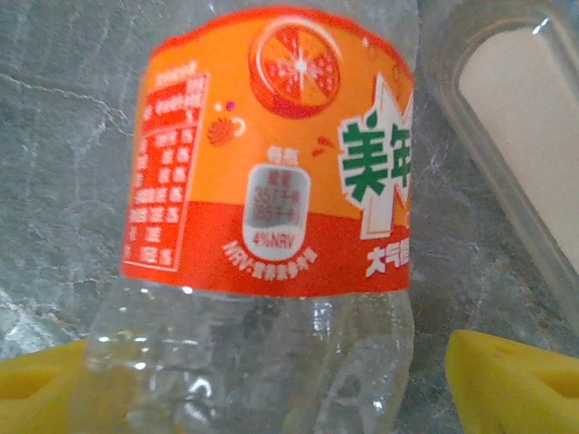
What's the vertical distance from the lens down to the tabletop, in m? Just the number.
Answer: 0.106
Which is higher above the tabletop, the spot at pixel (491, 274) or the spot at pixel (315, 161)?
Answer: spot at pixel (315, 161)
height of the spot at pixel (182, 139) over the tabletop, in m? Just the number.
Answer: 0.053
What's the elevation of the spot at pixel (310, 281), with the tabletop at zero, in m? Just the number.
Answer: 0.053
